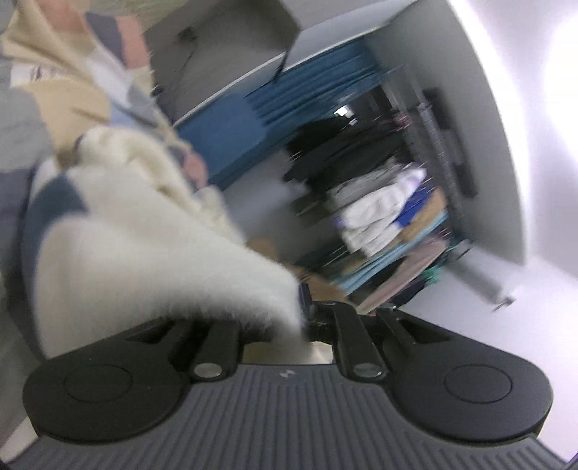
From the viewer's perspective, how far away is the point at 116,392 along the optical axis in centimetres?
4.3

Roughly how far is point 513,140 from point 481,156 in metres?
0.411

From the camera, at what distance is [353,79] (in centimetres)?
226.6

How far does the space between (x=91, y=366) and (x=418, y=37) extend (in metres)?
2.407

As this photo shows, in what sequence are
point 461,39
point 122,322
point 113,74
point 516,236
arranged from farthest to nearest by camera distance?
point 516,236 → point 461,39 → point 113,74 → point 122,322

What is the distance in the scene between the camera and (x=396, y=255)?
1.931 m

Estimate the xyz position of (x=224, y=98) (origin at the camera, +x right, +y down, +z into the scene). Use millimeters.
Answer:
(-384, -759, 1447)

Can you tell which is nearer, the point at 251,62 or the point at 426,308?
the point at 251,62

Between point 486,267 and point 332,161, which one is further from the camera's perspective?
point 486,267

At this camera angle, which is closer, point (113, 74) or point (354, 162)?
point (113, 74)

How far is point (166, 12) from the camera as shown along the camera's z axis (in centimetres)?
81.5

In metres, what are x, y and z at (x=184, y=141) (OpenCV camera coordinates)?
(-0.612, -0.499, 1.447)

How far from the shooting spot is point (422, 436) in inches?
1.38

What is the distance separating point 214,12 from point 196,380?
67.51 inches

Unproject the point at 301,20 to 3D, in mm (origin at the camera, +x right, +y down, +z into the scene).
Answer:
(58, -991, 1022)

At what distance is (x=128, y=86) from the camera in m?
0.491

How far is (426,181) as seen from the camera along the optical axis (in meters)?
1.881

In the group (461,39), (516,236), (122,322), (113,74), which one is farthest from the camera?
(516,236)

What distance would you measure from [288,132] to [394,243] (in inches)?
52.06

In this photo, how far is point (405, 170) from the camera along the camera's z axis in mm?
1780

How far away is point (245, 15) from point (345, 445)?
181.0 cm

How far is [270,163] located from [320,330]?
7.986ft

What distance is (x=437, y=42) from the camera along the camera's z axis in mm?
1444
